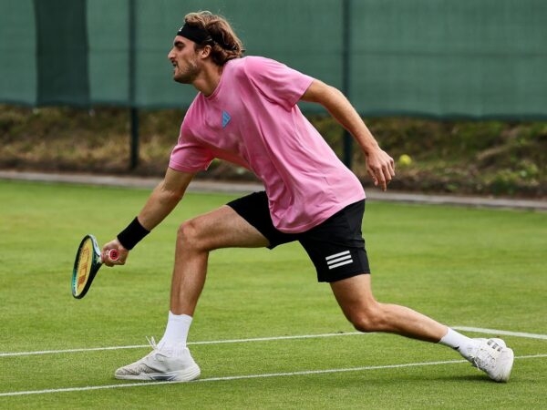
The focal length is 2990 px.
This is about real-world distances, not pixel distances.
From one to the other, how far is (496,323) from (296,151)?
4.30 metres

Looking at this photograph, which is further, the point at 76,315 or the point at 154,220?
the point at 76,315

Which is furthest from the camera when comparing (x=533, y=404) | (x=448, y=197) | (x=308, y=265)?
(x=448, y=197)

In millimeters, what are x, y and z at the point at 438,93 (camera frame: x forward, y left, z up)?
(34812, -1926, 1300)

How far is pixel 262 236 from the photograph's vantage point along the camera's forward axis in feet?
47.3

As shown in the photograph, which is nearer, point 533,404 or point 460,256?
point 533,404

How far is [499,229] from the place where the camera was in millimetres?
28297

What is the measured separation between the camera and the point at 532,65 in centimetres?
3334

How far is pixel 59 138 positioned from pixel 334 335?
2970 cm

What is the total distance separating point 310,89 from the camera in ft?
45.0

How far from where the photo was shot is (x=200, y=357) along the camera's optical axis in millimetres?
15703

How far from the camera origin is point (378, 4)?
3525cm

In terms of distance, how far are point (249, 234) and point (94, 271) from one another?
1006mm

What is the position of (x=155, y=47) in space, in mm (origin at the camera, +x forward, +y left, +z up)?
(38969, 1539, 2049)

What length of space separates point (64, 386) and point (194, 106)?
1.50 meters

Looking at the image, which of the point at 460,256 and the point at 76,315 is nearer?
the point at 76,315

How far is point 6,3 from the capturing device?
4175 cm

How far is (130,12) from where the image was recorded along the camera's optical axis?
39281 millimetres

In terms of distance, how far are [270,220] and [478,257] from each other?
995cm

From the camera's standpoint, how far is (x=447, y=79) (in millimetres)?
34594

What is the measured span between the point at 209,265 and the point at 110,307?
4056 mm

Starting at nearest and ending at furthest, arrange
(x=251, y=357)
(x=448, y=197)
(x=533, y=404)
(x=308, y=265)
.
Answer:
(x=533, y=404)
(x=251, y=357)
(x=308, y=265)
(x=448, y=197)

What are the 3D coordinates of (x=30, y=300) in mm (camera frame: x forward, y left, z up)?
(19562, 1589, -623)
